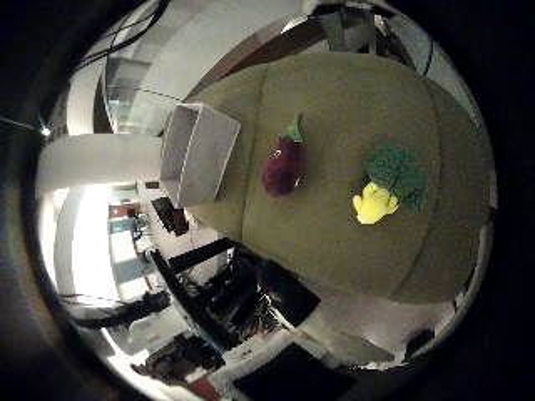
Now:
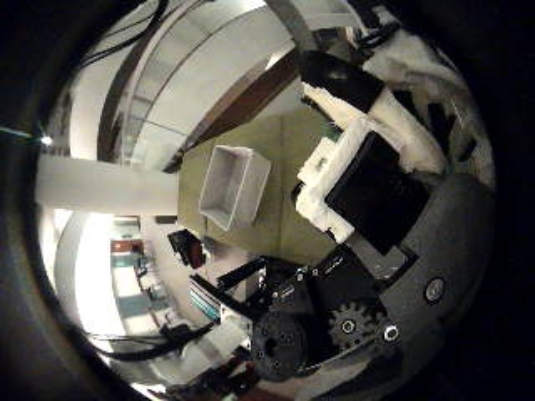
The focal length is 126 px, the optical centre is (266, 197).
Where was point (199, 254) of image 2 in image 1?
[182, 222]
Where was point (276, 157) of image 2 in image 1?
[250, 117]
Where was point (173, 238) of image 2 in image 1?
[156, 204]
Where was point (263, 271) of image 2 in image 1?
[230, 252]
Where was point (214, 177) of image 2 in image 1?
[177, 142]
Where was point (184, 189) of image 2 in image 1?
[165, 153]
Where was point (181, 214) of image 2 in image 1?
[162, 180]
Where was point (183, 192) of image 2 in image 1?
[164, 157]
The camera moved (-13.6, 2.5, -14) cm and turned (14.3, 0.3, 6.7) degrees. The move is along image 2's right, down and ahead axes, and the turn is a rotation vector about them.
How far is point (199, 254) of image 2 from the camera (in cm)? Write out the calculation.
Match in image 1: (182, 222)
Lens distortion: too large to triangulate
Depth by eye ≈ 127.4 cm
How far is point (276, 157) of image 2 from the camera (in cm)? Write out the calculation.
Match in image 1: (250, 117)
Lens distortion: too large to triangulate
Depth by eye ≈ 58.9 cm
